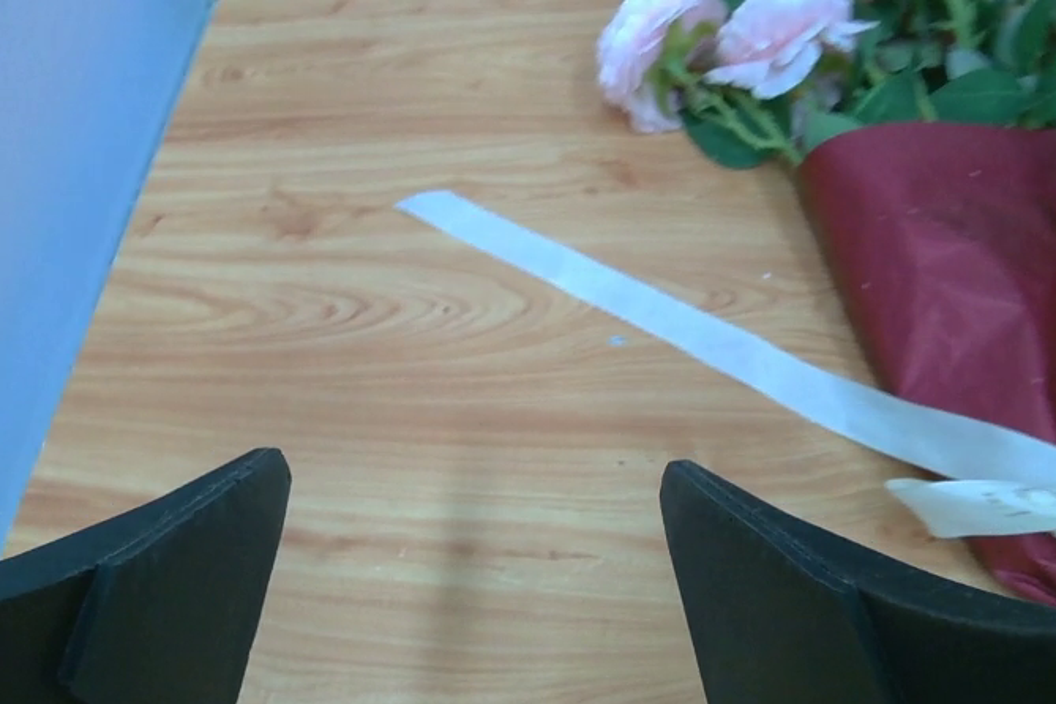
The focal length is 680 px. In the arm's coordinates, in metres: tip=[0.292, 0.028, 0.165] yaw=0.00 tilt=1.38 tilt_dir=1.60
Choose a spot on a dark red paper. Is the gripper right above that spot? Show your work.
Dark red paper: pixel (968, 213)
Spot straight below the gripper: (518, 608)
Error right in the image: about 0.192 m
Error up in the image: about 0.144 m
Image right, in the arm's axes = (cos(yaw), sin(yaw)) = (cos(0.00), sin(0.00)) = (1.000, 0.000)
Image up, in the arm's axes = (-sin(yaw), cos(yaw)) = (0.000, 1.000)
Move = error right * image right + error up * image up = 0.192 * (1.000, 0.000) + 0.144 * (0.000, 1.000) = (0.192, 0.144) m
New position = tip + move = (0.292, 0.028) + (0.192, 0.144) = (0.484, 0.172) m
Distance to move = sqrt(0.192^2 + 0.144^2) = 0.240 m
Lined up (within 0.02 m)? 0.240 >= 0.02, so no
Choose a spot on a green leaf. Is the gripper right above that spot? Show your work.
Green leaf: pixel (982, 98)
Spot straight below the gripper: (518, 608)
Error right in the image: about 0.227 m
Error up in the image: about 0.221 m
Image right, in the arm's axes = (cos(yaw), sin(yaw)) = (cos(0.00), sin(0.00)) = (1.000, 0.000)
Image up, in the arm's axes = (-sin(yaw), cos(yaw)) = (0.000, 1.000)
Move = error right * image right + error up * image up = 0.227 * (1.000, 0.000) + 0.221 * (0.000, 1.000) = (0.227, 0.221) m
New position = tip + move = (0.292, 0.028) + (0.227, 0.221) = (0.519, 0.249) m
Distance to move = sqrt(0.227^2 + 0.221^2) = 0.317 m
Lined up (within 0.02 m)? 0.317 >= 0.02, so no
